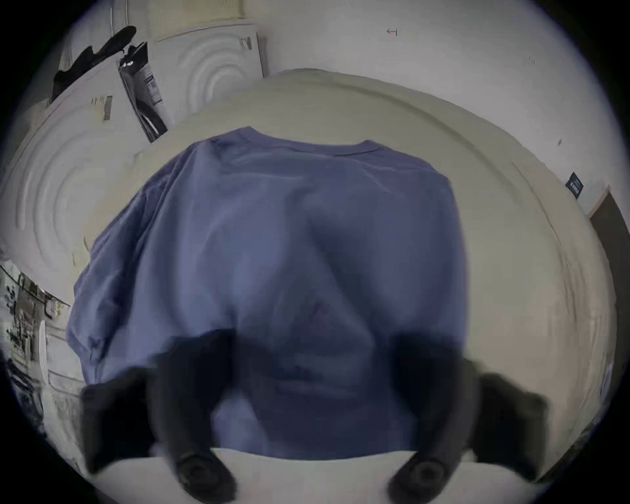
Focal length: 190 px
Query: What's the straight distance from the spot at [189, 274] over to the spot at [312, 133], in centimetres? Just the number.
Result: 21.2
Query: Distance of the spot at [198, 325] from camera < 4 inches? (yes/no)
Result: No
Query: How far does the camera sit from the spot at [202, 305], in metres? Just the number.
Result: 0.146
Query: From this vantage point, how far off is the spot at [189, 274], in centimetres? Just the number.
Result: 15.8
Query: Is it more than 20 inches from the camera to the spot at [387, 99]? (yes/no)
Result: No
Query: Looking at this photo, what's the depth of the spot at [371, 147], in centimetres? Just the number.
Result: 20.6
